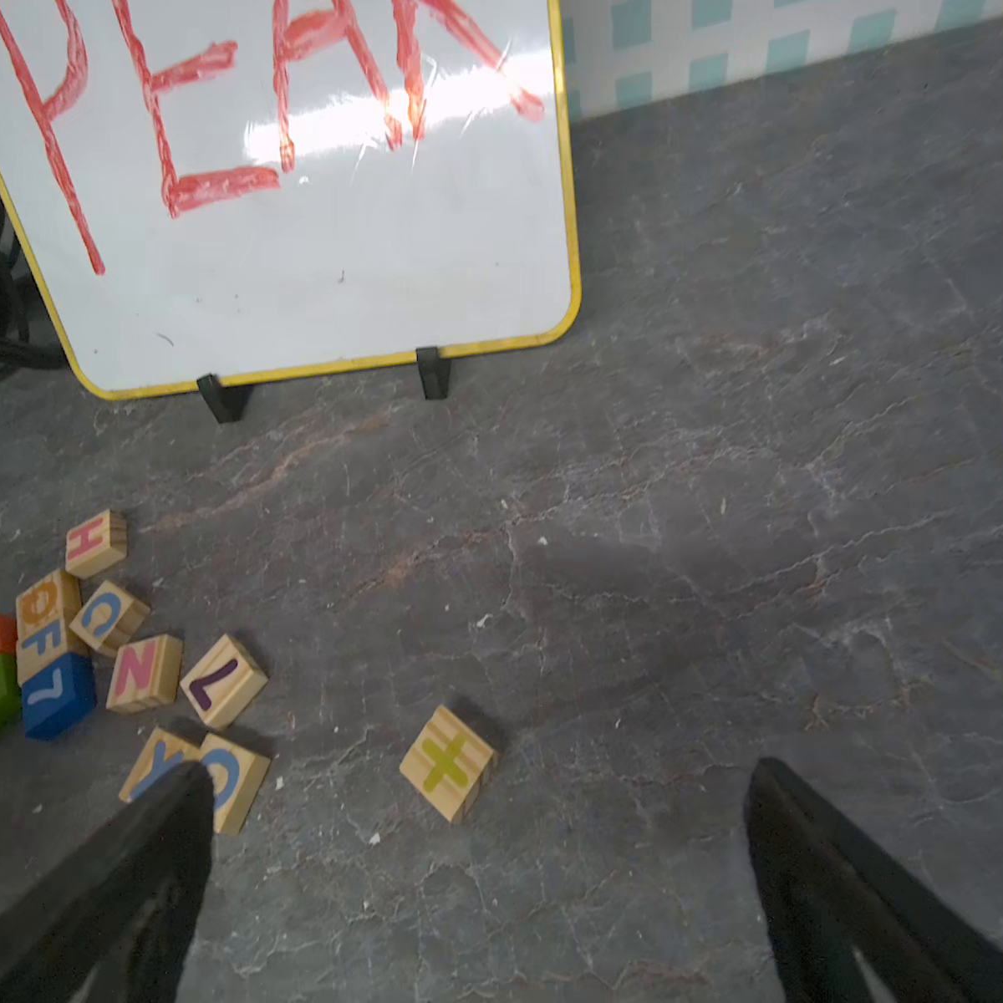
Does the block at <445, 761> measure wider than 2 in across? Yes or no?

No.

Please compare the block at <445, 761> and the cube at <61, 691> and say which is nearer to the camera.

The block.

